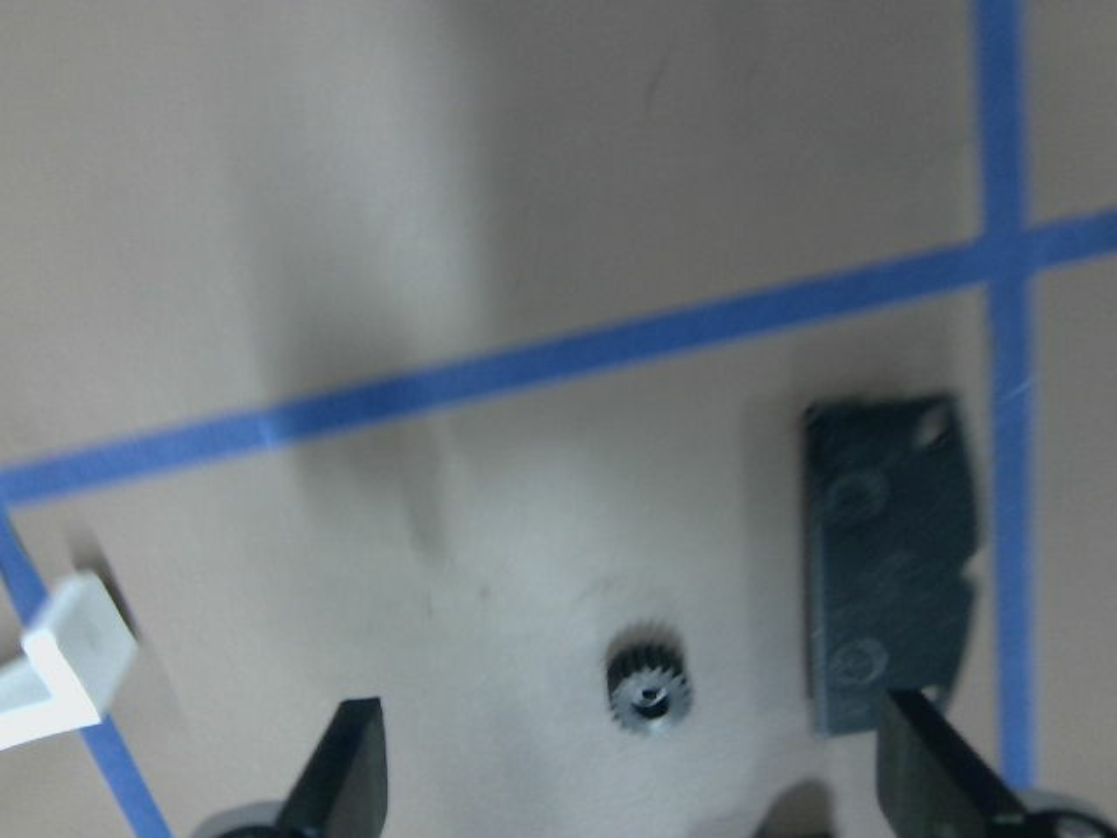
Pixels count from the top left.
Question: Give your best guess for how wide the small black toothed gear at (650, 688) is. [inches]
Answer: roughly 0.8 in

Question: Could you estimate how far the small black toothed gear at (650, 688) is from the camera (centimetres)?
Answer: roughly 20.8 cm

